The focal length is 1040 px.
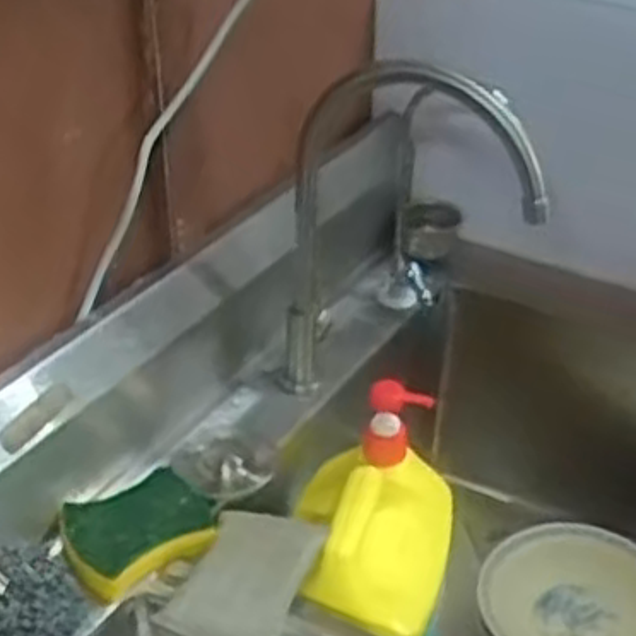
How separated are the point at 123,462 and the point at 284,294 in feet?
0.70

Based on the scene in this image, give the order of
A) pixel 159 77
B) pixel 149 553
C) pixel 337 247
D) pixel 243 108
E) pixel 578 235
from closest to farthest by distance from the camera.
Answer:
pixel 149 553 → pixel 159 77 → pixel 243 108 → pixel 337 247 → pixel 578 235

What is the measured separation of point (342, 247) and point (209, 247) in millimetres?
199

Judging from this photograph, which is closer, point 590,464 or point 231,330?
point 231,330

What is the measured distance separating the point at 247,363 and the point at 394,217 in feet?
0.88

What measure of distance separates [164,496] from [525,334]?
45.2 centimetres

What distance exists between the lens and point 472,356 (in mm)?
1147

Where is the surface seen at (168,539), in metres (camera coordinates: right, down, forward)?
(-0.111, 0.165, 0.779)

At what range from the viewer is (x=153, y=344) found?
32.92 inches

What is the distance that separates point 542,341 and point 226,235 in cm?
37.5

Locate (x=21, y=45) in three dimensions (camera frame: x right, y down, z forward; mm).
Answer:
(-202, -186, 719)

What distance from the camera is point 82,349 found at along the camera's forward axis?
776mm

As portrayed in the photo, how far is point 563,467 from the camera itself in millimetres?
1153

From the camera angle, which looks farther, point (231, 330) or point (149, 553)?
point (231, 330)

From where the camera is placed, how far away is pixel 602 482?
1.14 meters

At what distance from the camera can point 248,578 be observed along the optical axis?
0.73 m

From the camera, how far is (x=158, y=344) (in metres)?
0.84

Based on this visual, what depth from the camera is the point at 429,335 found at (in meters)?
1.17

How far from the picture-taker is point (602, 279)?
3.577 ft

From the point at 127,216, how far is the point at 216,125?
0.14 meters

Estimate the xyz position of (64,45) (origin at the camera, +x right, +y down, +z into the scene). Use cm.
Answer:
(-17.8, -19.2, 74.0)

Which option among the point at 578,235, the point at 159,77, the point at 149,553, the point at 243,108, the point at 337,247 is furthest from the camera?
the point at 578,235

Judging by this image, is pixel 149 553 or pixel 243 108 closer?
pixel 149 553
